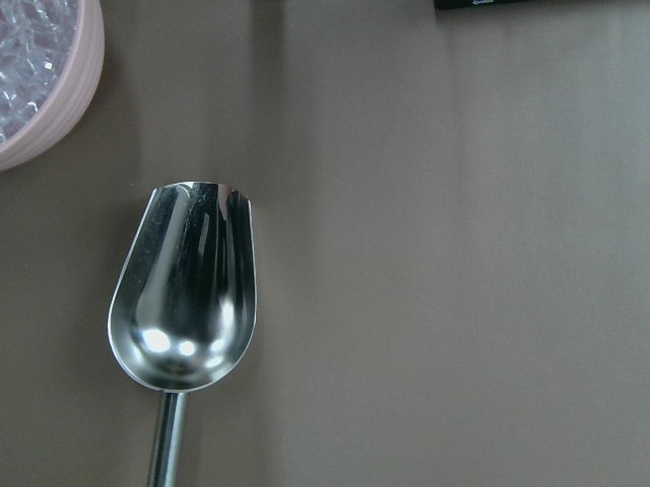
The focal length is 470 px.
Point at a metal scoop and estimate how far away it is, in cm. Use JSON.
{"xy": [181, 317], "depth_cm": 32.7}
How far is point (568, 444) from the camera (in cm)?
35.9
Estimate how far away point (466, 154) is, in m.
0.360
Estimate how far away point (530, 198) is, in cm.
36.1
